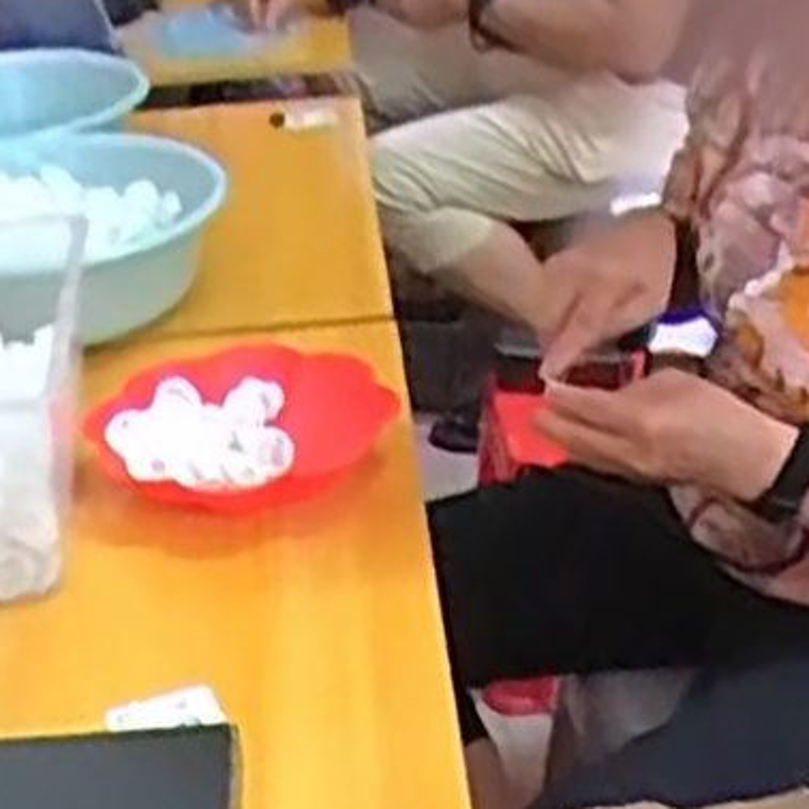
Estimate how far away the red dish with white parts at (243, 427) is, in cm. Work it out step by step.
Edge pixels: (98, 463), (396, 392)
Actual size ≈ 20.7 cm
Size in pixels = sqrt((396 - 98)^2 + (463 - 392)^2) = 306 px
Focal length ≈ 1590 px
Depth = focal length * actual size / size in pixels = 1590 * 20.7 / 306 = 107.6 cm
